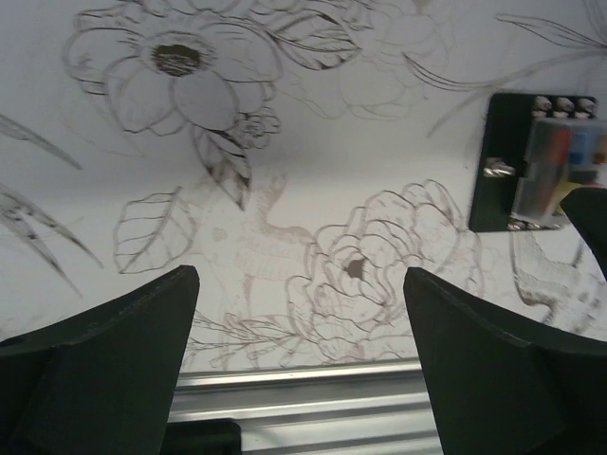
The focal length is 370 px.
### State the lateral offset of the box near x=531, y=162 with respect to the gripper tips. [millimetres] Answer in JSON. Use signs: + is left.
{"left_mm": -141}

### Distance from the jaw tips to the box near x=531, y=162 along the approach axis in millimetres? Answer in JSON.
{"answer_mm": 87}

